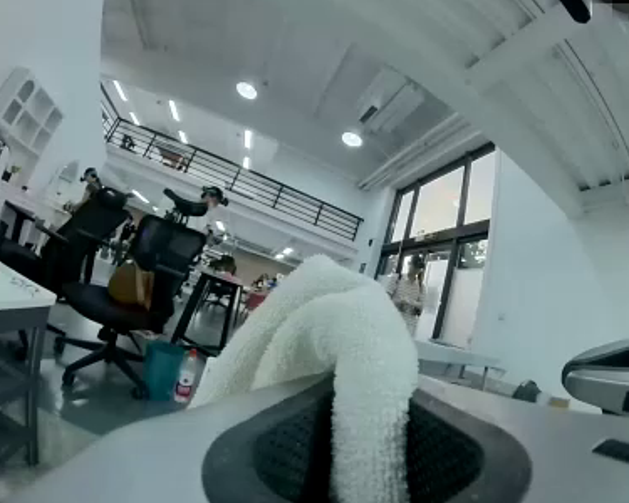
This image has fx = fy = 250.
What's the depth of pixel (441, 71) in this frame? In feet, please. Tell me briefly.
Roughly 4.4 ft.

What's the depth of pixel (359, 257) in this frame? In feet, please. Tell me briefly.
Roughly 23.0 ft.

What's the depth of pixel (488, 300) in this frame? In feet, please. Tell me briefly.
Roughly 9.3 ft.

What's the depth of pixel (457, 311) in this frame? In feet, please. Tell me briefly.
Roughly 12.3 ft.

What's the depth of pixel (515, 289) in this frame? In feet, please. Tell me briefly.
Roughly 8.2 ft.

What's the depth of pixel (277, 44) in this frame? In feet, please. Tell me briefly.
Roughly 16.0 ft.

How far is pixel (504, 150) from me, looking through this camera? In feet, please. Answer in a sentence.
The depth is 5.6 ft.

